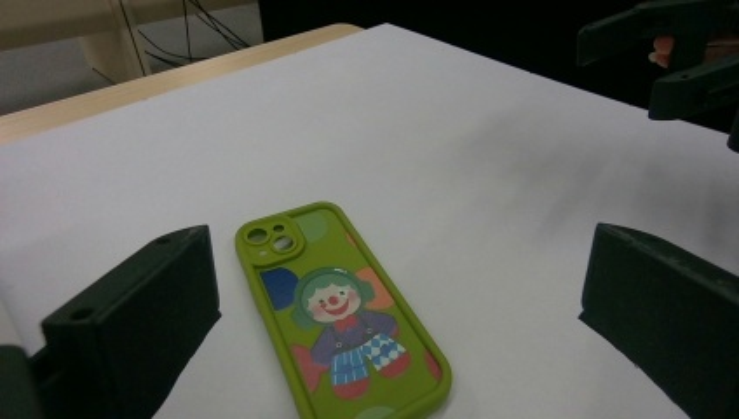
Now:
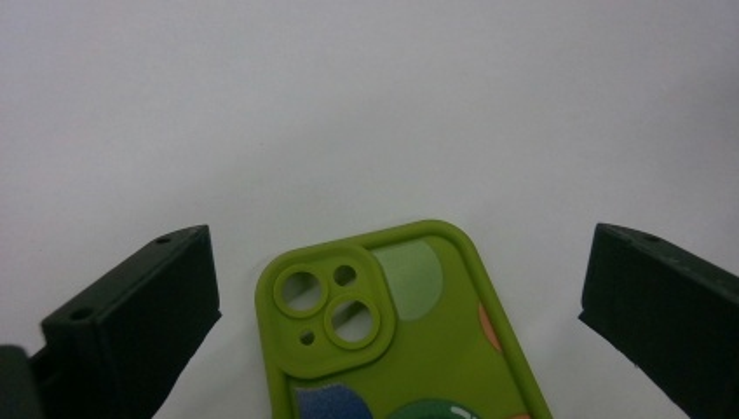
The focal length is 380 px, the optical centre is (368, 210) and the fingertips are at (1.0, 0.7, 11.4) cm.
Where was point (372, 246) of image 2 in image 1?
[292, 216]
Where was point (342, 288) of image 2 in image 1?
[278, 233]
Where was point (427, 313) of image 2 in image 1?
[321, 237]
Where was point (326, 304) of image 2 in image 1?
[270, 238]
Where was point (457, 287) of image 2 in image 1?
[334, 227]
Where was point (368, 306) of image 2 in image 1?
[291, 237]
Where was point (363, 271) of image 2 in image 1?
[288, 226]
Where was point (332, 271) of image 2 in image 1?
[272, 227]
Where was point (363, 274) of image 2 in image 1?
[288, 227]
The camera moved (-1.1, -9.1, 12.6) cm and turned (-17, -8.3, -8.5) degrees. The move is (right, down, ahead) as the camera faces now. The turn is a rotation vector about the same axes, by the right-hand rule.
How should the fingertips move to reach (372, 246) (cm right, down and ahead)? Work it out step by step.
Same point in image 1: (292, 216)
Lens distortion: small
Without the rotation = (292, 216) rotated by (17, 8.3, 8.5) degrees = (355, 94)
Shift in y = 94 − 246 = -152 px
Pixels from centre = 94 − 210 = -116 px
Depth = (focal length × move down − pixels from centre × move ahead) / shift = (380 × (-9.1) − (-116) × 12.6) / (-152) = (-3458 − (-1461.6)) / (-152) = -1996.4 / (-152) = 13.1 cm
Right of the camera = (x − centre x) × depth / focal length = (372 − 368) × 13.1 / 380 = 0.1 cm
Down from the camera = (y − centre y) × depth / focal length = (246 − 210) × 13.1 / 380 = 1.2 cm
From the fingertips = (right, down, depth) − fingertips = (0.1, 1.2, 13.1) − (1.0, 0.7, 11.4) = (-0.9, 0.5, 1.7) cm
Between the fingers? no
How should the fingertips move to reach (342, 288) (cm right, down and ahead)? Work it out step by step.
Same point in image 1: (278, 233)
Lens distortion: small
Without the rotation = (278, 233) rotated by (17, 8.3, 8.5) degrees = (339, 110)
Shift in y = 110 − 288 = -178 px
Pixels from centre = 110 − 210 = -100 px
Depth = (focal length × move down − pixels from centre × move ahead) / shift = (380 × (-9.1) − (-100) × 12.6) / (-178) = (-3458 − (-1260)) / (-178) = -2198 / (-178) = 12.3 cm
Right of the camera = (x − centre x) × depth / focal length = (342 − 368) × 12.3 / 380 = -0.8 cm
Down from the camera = (y − centre y) × depth / focal length = (288 − 210) × 12.3 / 380 = 2.5 cm
From the fingertips = (right, down, depth) − fingertips = (-0.8, 2.5, 12.3) − (1.0, 0.7, 11.4) = (-1.8, 1.8, 0.9) cm
Between the fingers? no
